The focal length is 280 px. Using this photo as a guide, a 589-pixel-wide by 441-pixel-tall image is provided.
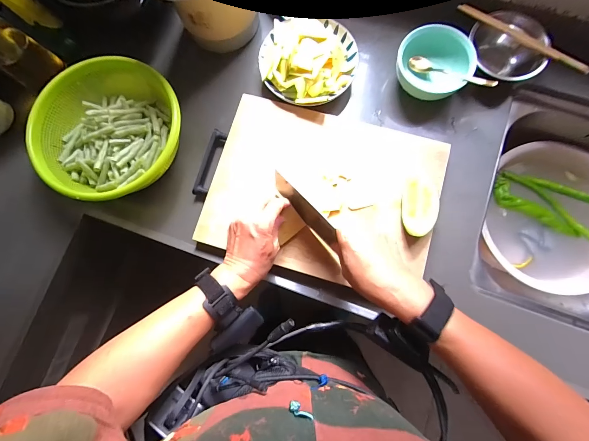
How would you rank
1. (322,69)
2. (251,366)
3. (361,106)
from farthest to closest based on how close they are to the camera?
(361,106) → (322,69) → (251,366)

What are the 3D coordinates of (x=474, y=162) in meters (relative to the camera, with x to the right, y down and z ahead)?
(0.315, -0.102, 0.488)

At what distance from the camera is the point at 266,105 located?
1.648 feet

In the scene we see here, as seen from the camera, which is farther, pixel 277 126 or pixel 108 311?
pixel 108 311

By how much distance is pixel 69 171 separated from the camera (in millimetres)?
473

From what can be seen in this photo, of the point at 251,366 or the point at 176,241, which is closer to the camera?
the point at 251,366

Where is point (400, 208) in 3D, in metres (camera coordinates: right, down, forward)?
(0.174, -0.020, 0.455)

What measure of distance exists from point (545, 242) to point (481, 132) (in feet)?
1.004

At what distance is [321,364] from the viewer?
1.278 ft

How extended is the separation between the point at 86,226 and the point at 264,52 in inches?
18.07

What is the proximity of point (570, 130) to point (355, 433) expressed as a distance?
746 millimetres

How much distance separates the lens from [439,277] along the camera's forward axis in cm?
46.5

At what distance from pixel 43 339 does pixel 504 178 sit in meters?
0.987

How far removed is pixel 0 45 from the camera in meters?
0.465

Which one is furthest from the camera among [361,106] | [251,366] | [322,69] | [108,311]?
[108,311]

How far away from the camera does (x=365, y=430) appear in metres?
0.216

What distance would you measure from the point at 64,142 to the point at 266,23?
43.9cm

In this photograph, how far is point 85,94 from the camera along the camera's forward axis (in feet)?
1.623

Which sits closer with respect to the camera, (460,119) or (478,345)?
(478,345)

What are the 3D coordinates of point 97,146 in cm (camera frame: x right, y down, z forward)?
(-33.6, -12.5, 47.5)

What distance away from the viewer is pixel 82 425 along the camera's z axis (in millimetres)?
203

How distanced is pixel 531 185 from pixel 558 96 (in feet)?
0.623

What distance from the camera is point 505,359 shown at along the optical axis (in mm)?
259
